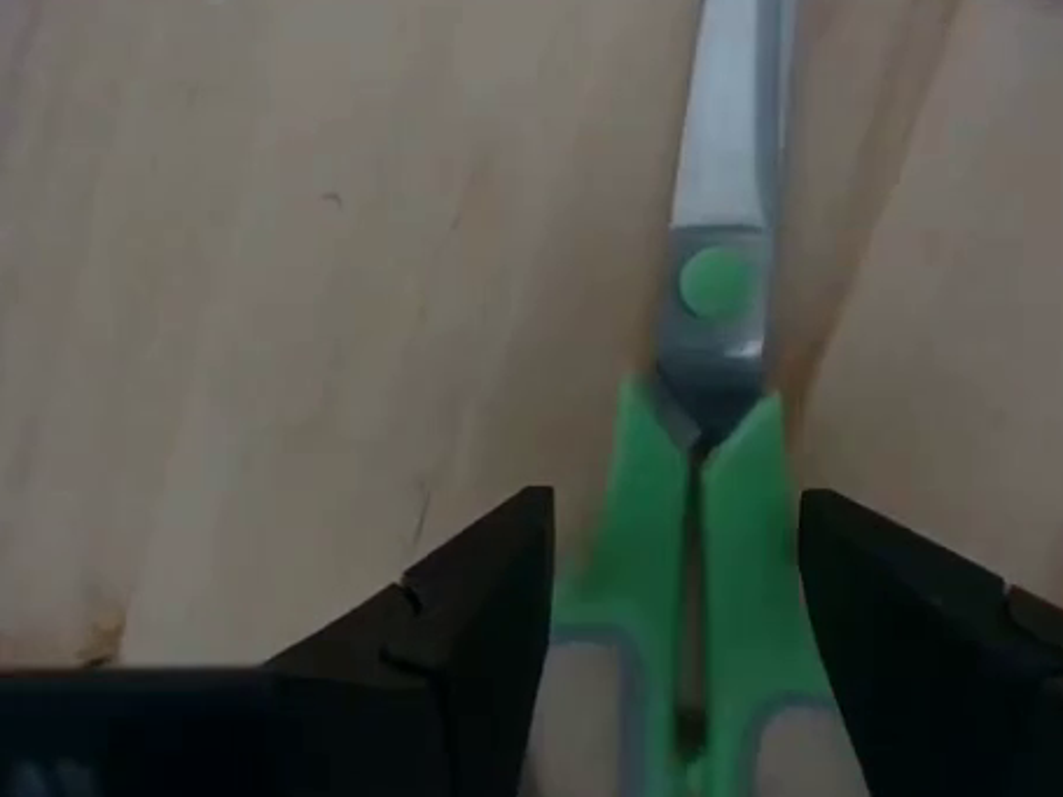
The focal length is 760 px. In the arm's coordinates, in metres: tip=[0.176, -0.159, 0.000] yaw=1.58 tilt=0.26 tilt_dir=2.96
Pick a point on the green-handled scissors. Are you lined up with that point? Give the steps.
Green-handled scissors: pixel (697, 459)
Spot straight below the gripper: (680, 516)
Offset right in the image ≈ 0.003 m
Offset up in the image ≈ 0.008 m
Image right, in the arm's axes = (cos(yaw), sin(yaw)) = (cos(1.58), sin(1.58)) = (-0.009, 1.000)
Image up, in the arm's axes = (-sin(yaw), cos(yaw)) = (-1.000, -0.009)
Move = offset right × image right + offset up × image up = 0.003 × (-0.009, 1.000) + 0.008 × (-1.000, -0.009) = (-0.008, 0.003) m
New position = tip + move = (0.176, -0.159) + (-0.008, 0.003) = (0.168, -0.156) m
Length of the move = √((-0.008)² + 0.003²) = 0.009 m
Lined up (within 0.02 m)? 0.009 < 0.02, so yes
